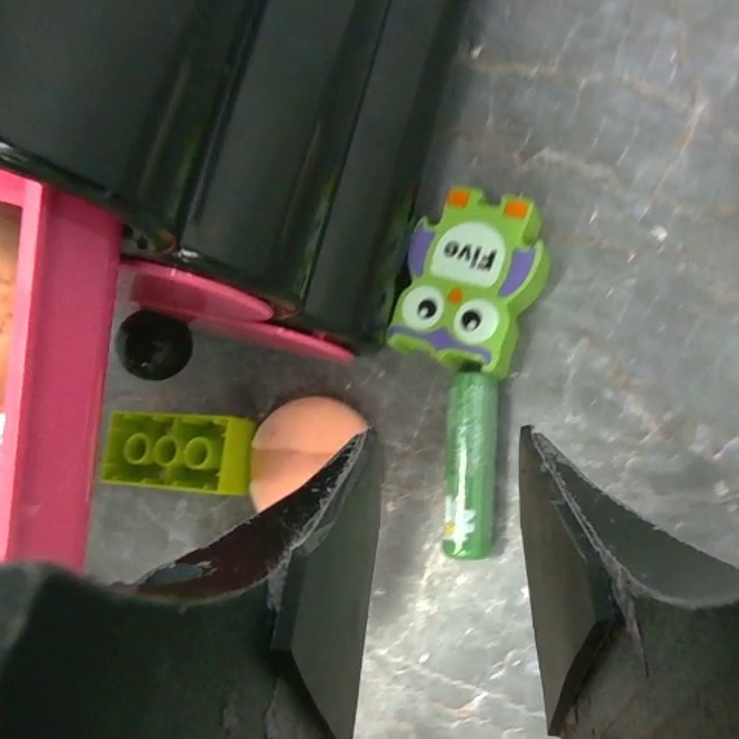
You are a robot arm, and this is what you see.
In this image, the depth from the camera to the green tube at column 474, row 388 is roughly 25.0 centimetres.
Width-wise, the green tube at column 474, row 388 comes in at 1.8 centimetres.
